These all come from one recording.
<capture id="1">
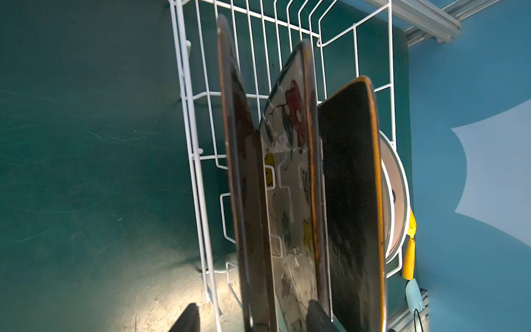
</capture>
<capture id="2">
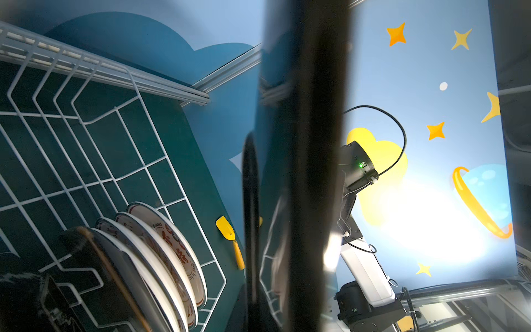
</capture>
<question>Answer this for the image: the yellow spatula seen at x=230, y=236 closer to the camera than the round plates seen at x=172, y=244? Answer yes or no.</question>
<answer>No.</answer>
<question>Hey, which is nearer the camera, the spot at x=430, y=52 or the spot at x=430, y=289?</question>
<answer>The spot at x=430, y=52.</answer>
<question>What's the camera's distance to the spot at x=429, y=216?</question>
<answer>Approximately 26.0 inches.</answer>
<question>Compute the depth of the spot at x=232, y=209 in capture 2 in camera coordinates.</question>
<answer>Approximately 31.4 inches.</answer>
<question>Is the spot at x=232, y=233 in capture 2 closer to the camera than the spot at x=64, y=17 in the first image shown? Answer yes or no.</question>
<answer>No.</answer>
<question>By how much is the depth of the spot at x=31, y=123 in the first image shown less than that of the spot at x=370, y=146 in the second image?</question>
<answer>17.6 inches.</answer>
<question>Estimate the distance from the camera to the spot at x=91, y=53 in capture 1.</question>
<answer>Approximately 9.0 inches.</answer>
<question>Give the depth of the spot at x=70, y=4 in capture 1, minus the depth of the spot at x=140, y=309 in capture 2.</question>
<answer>3.1 inches.</answer>
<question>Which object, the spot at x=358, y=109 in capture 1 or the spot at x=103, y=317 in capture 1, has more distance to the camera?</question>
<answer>The spot at x=103, y=317 in capture 1.</answer>
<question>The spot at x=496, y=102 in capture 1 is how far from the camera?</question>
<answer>Approximately 21.5 inches.</answer>
